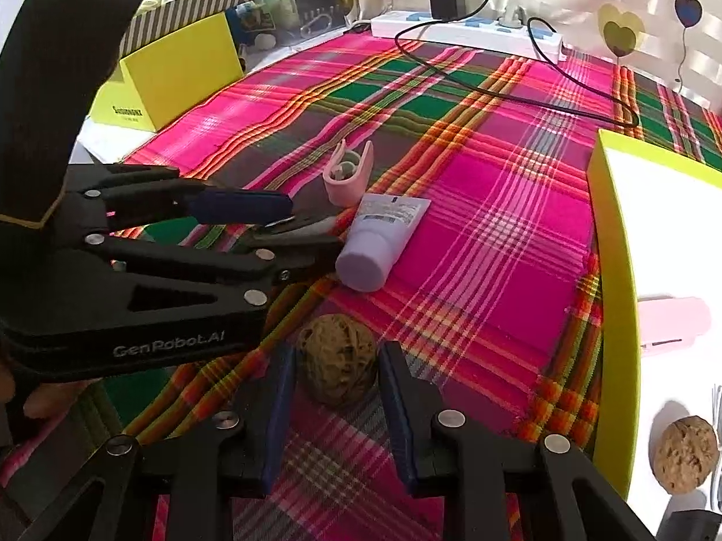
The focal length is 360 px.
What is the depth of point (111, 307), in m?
0.08
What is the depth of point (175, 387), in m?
0.14
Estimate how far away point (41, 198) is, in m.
0.06
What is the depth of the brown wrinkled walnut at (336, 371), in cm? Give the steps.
Real size ≈ 3.2 cm
Edge pixels: (336, 314), (336, 407)
Apparent size = 407 − 314 = 93 px
Depth = focal length × real size ÷ apparent size = 360 × 3.2 ÷ 93 = 12.4 cm
